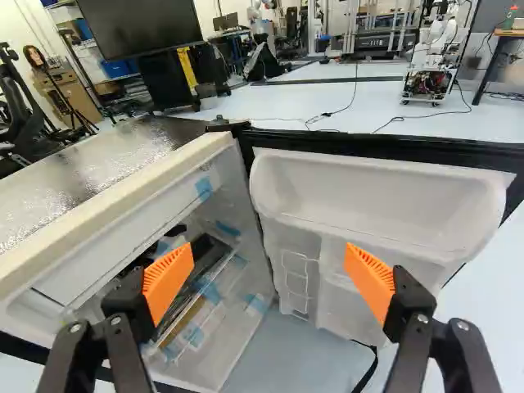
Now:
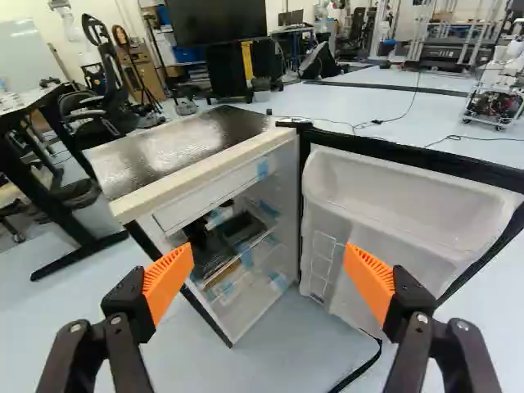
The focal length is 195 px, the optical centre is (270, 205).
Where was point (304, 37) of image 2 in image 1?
[243, 39]
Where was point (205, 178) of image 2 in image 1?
[96, 226]
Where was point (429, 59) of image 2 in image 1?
[362, 50]
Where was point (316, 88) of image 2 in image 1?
[263, 89]
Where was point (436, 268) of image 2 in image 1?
[423, 273]
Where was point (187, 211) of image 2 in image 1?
[95, 270]
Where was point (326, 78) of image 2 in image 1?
[271, 78]
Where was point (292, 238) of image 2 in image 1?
[260, 256]
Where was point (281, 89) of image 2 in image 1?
[228, 94]
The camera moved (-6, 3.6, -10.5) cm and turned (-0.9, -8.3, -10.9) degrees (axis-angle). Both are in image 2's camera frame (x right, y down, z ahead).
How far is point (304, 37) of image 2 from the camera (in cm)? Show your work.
Same point in image 1: (243, 39)
Lens distortion: small
With the camera's turn undone = (243, 39) rotated by (0.9, 8.3, 10.9) degrees = (304, 34)
Disparity in y = 34 - 37 = -3 px, too small to triangulate
Estimated depth ≈ 568.4 cm
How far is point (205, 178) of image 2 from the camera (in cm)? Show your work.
Same point in image 1: (96, 226)
Lens distortion: small
With the camera's turn undone = (96, 226) rotated by (0.9, 8.3, 10.9) degrees = (141, 194)
Disparity in x = 141 - 205 = -64 px
Pixels from centre = 141 - 270 = -129 px
Depth = (focal length · move right - pixels from centre · move ahead) / disparity = (195 · (-6) - (-129) · (-10.5)) / (-64) = (-1170 - 1354.5) / (-64) = -2524.5 / (-64) = 39.4 cm
